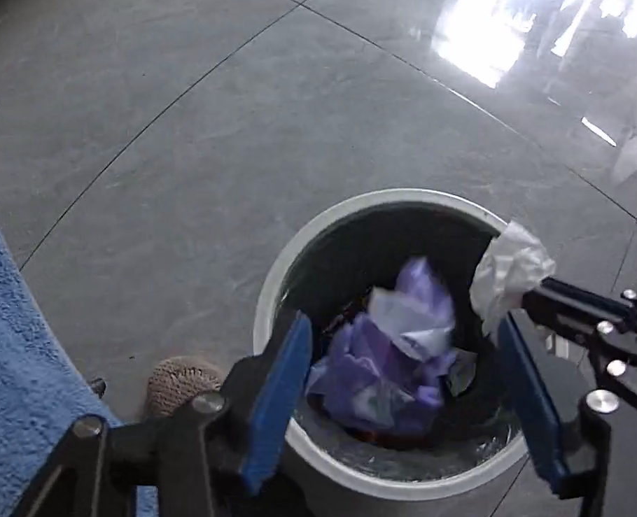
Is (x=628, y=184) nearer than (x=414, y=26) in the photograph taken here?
Yes

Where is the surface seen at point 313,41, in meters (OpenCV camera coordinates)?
(-0.023, -0.407, 0.745)

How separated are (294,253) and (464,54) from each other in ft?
2.10

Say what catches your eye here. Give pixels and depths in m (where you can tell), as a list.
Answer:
- purple wrapper (390, 359)
- round white-rimmed trash bin (411, 485): 0.275 m
- beige slipper (180, 380): 0.496 m
- crumpled white paper (509, 272): 0.195 m

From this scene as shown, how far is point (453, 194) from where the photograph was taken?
0.64m

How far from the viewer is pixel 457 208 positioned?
0.34m

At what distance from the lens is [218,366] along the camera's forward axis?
0.55 meters

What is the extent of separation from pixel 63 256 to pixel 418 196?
0.57 m

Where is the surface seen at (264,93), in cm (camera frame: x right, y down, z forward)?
(-10.0, -28.0, 70.3)

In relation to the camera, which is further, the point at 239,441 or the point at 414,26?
the point at 414,26

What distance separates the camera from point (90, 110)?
2.308 ft

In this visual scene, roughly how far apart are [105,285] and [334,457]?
464 mm

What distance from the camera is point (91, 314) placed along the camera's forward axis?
58.3 cm

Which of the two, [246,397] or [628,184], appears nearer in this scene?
[246,397]

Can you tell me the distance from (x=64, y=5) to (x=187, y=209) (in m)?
0.74

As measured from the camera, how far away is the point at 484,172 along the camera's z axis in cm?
64.9

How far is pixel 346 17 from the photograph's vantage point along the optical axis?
768 millimetres

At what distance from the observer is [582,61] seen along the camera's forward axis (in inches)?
29.21
